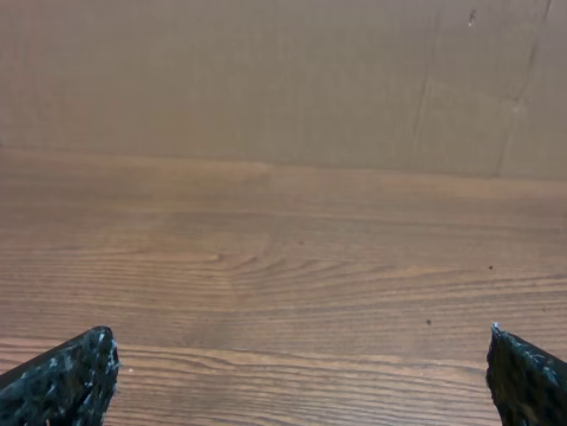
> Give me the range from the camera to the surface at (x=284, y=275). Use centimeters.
About 38.1 cm.
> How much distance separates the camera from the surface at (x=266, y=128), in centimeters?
About 60.5 cm.
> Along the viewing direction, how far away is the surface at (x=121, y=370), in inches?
About 11.2 in.
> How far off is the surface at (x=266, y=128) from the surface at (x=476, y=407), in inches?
About 18.4 in.
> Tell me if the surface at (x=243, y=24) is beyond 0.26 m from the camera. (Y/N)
Y.
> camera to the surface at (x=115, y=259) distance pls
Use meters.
About 0.398 m.
